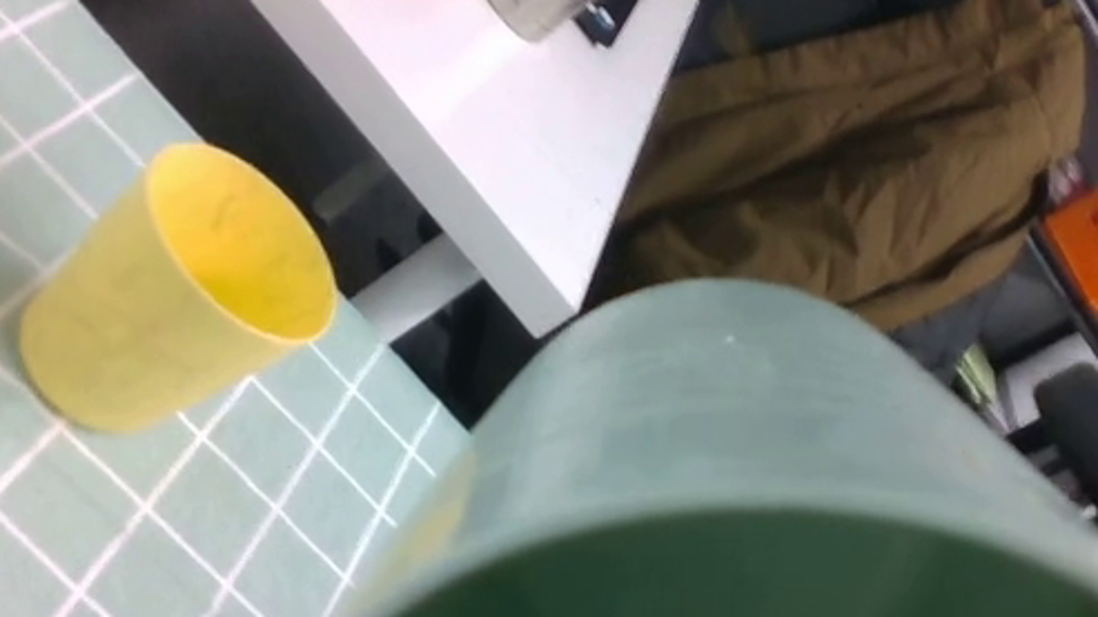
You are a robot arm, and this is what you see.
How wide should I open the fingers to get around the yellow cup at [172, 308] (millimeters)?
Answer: 64 millimeters, roughly.
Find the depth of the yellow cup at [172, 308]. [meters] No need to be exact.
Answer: Somewhere near 0.41 meters.
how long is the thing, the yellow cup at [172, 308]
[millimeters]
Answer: around 102 millimeters
